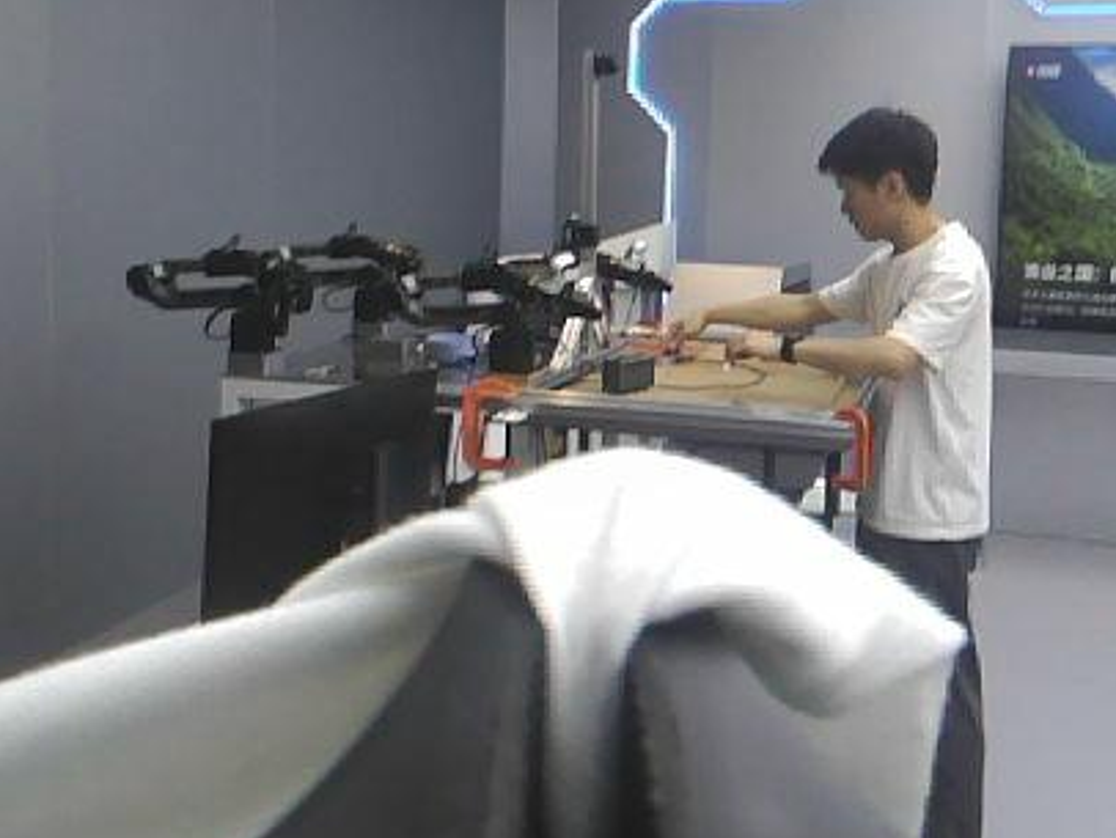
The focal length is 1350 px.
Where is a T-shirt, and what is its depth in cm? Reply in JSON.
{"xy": [924, 295], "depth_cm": 247.1}
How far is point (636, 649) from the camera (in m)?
0.097
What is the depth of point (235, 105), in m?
3.894
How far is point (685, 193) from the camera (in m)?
5.661
